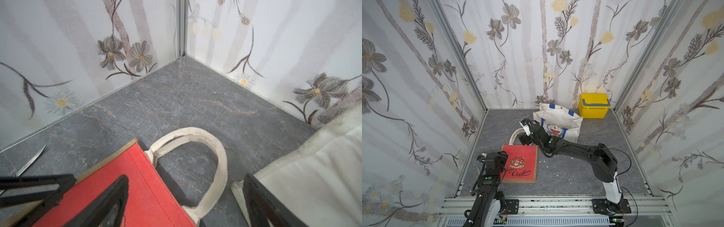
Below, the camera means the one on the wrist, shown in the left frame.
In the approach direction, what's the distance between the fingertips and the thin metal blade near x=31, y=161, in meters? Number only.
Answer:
0.139
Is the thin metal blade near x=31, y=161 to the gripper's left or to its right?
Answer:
left
